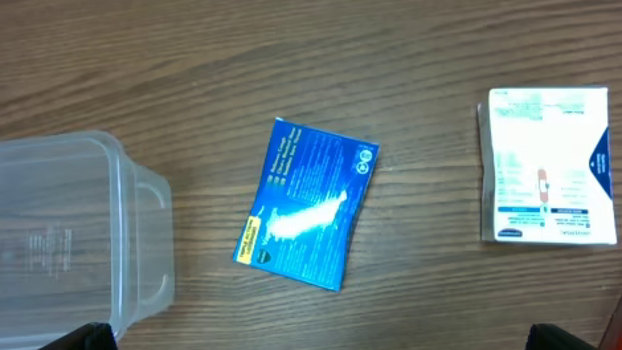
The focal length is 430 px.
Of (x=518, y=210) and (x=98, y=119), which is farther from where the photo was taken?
(x=98, y=119)

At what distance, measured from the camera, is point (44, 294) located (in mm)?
358

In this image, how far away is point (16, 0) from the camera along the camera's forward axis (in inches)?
16.44

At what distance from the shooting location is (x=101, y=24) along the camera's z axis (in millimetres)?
401

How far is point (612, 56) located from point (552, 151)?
0.117 m

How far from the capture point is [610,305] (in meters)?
0.307

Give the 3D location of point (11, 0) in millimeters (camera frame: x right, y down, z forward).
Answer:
(-289, -168, 418)

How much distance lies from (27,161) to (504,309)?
0.362 metres

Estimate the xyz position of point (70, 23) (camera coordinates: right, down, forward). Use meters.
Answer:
(-0.225, -0.142, 0.406)

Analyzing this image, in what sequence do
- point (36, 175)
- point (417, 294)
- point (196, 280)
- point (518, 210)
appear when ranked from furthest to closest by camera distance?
point (36, 175) → point (196, 280) → point (417, 294) → point (518, 210)

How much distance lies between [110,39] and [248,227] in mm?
228

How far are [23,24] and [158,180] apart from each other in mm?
226

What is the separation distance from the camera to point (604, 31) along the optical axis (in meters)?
0.345

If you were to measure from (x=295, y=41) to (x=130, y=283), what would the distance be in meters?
0.235

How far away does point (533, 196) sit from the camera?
28.9 centimetres

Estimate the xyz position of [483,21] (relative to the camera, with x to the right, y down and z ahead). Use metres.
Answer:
(0.144, -0.127, 0.359)

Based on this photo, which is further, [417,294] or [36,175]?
[36,175]

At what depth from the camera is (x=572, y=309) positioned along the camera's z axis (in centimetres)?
30.9

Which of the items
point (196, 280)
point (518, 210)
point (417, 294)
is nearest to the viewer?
point (518, 210)

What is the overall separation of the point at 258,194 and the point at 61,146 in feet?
0.435

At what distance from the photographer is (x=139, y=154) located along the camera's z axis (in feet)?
1.220

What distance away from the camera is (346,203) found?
311 millimetres

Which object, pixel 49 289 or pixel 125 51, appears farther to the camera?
pixel 125 51
